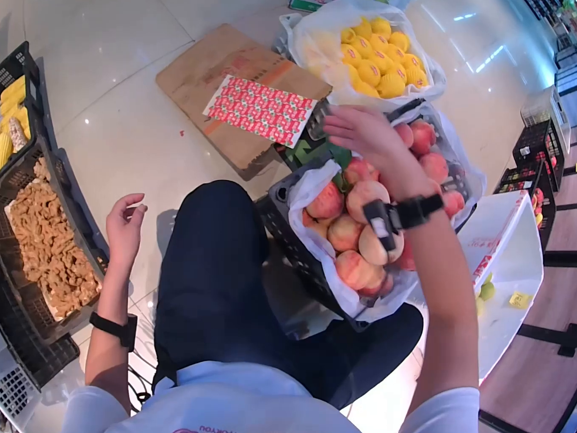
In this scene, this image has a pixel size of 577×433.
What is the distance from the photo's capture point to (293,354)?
1.361 feet

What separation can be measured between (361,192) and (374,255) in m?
0.115

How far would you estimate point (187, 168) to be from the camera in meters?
0.657

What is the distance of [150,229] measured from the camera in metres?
0.639

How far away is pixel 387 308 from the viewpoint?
477mm

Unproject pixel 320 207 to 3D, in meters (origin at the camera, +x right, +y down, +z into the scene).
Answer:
(0.060, -0.017, 0.484)

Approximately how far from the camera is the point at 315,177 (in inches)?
17.79

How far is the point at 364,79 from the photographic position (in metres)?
0.664

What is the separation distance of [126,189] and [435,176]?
809 mm

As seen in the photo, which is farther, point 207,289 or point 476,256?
point 476,256

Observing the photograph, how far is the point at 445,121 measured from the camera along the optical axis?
0.503 meters

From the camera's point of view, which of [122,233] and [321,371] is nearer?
[122,233]

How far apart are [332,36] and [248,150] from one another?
41.9cm

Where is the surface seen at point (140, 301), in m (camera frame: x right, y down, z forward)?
(-0.412, 0.246, 0.621)

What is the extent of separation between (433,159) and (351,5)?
1.749 ft

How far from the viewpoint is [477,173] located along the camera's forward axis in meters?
0.511

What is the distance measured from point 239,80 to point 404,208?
55.0 cm

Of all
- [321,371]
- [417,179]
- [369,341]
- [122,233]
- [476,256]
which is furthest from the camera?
[476,256]

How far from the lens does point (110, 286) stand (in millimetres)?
311

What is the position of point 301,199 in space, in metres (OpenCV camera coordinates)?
(0.022, -0.029, 0.445)

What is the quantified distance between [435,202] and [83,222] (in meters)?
0.820

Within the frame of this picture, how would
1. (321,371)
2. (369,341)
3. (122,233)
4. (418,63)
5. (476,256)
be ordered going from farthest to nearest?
(418,63) → (476,256) → (369,341) → (321,371) → (122,233)
